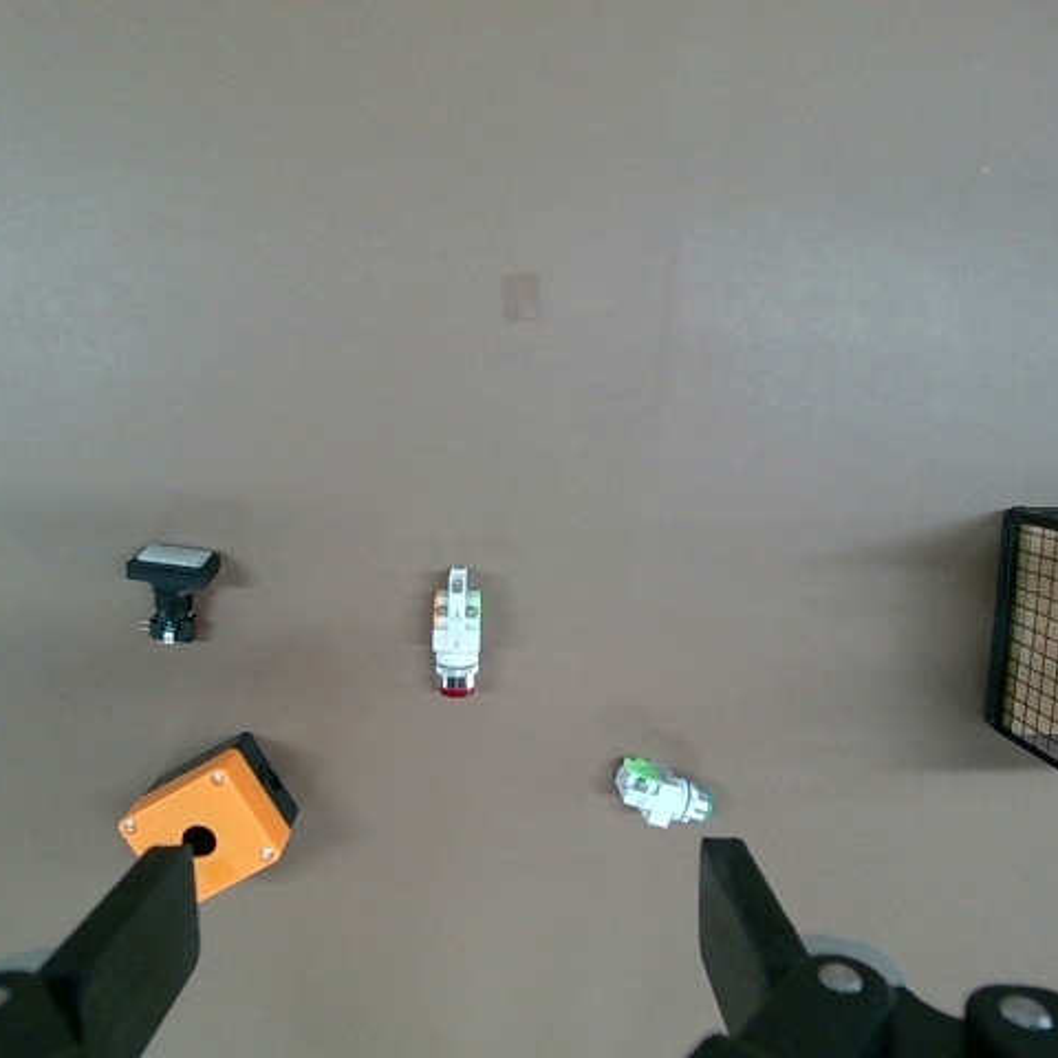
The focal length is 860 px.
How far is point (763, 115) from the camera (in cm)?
53.4
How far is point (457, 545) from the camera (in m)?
0.572
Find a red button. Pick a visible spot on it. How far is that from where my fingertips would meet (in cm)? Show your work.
Where the fingertips would meet: pixel (453, 861), depth ~ 16.4 cm
Red button: pixel (455, 638), depth ~ 54.5 cm
Ahead = object depth - fingertip depth = 54.5 - 16.4 = 38.1 cm
Right of the fingertips ~ -2.3 cm
Down from the fingertips ~ 0.1 cm
Distance = sqrt(ahead**2 + right**2 + down**2) = sqrt(38.1**2 + (-2.3)**2 + 0.1**2) = 38.2 cm
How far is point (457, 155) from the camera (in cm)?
53.1
